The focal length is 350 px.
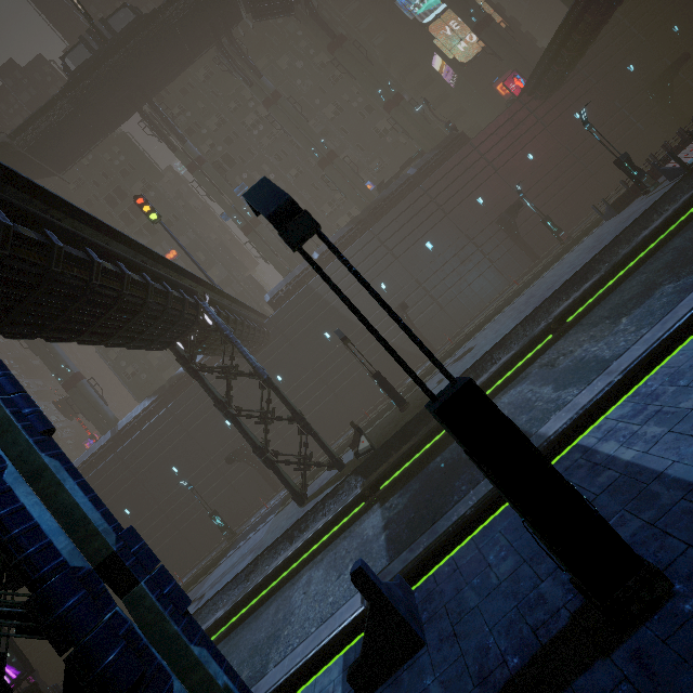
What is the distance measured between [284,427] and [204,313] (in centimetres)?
1463

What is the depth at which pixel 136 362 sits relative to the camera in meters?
41.1

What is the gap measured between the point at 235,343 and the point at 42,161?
33.5m

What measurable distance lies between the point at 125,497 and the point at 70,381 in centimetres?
1440

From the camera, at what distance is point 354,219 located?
3222 centimetres

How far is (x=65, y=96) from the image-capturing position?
31125 millimetres

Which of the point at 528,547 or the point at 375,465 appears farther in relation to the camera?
the point at 375,465

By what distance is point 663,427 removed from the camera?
15.1 feet

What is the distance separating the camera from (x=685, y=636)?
8.88 ft

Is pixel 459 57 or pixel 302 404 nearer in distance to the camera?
pixel 302 404

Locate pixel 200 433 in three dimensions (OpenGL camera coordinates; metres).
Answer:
(-12.89, -7.72, -30.67)

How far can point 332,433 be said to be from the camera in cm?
3028

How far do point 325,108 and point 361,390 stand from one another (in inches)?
1446

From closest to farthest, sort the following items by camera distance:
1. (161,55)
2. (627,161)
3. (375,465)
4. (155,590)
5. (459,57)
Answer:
(155,590) < (375,465) < (627,161) < (161,55) < (459,57)

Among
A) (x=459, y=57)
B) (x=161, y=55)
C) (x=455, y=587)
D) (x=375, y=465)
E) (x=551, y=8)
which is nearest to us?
(x=455, y=587)

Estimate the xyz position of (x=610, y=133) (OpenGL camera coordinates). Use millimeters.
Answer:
(23696, 19122, -31141)

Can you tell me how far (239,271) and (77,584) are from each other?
4529 cm

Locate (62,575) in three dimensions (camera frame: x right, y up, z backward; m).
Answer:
(-2.91, -2.34, -3.54)

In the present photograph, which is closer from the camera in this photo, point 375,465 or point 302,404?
point 375,465

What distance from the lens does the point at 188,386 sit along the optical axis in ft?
103

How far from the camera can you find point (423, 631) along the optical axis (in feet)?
15.4

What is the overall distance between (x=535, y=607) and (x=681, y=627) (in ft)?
4.45

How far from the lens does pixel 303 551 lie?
539 inches
